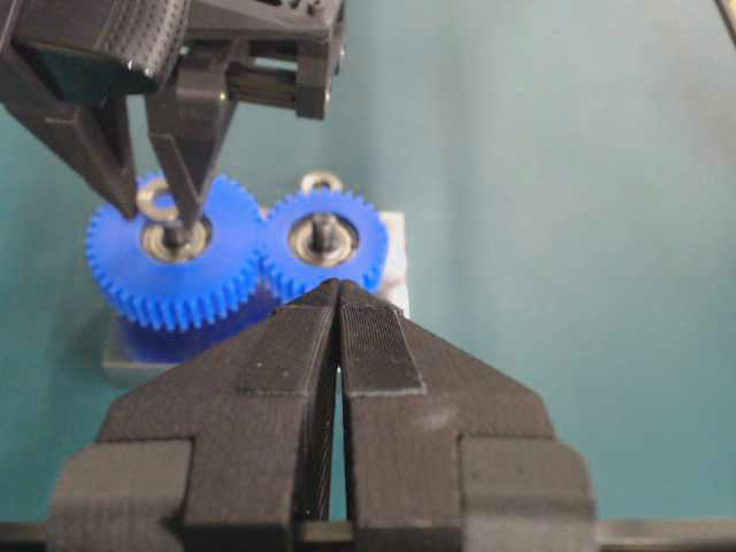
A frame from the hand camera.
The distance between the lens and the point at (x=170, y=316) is 29.6 cm.
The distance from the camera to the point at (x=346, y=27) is 49.0 cm.
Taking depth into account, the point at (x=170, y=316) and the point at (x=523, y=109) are 26.3 cm apart.
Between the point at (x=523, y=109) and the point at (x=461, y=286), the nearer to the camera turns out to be the point at (x=461, y=286).
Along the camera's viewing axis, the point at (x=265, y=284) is 33.4 cm out.
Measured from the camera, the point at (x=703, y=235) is 39.7 cm away.
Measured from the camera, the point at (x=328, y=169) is 41.4 cm away.
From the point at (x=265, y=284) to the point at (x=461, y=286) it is 10.2 cm.
